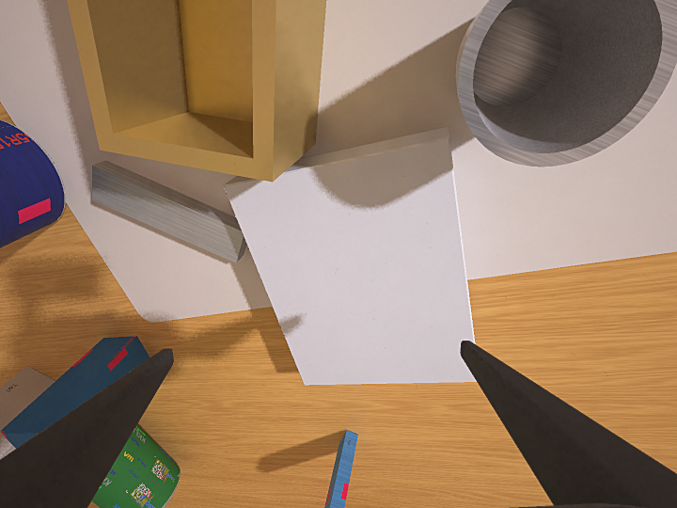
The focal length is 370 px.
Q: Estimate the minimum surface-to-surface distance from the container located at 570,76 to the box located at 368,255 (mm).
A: 13 mm
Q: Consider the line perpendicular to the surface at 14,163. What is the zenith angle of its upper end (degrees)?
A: 90°
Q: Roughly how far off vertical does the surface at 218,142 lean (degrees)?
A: 0°
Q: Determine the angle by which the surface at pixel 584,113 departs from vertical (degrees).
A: 2°
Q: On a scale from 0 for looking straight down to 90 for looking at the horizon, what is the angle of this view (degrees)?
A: 32°
